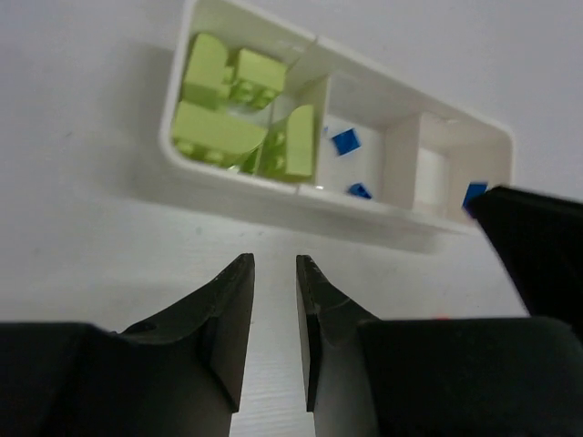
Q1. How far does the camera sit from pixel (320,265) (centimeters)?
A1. Approximately 27.6 cm.

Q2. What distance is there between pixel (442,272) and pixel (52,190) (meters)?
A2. Approximately 0.317 m.

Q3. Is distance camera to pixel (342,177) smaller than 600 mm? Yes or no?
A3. Yes.

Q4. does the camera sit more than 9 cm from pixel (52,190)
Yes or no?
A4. Yes.

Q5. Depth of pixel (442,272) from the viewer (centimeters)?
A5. Approximately 33.7 cm.

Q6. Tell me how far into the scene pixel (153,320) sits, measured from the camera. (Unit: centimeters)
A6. Approximately 7.9 cm.

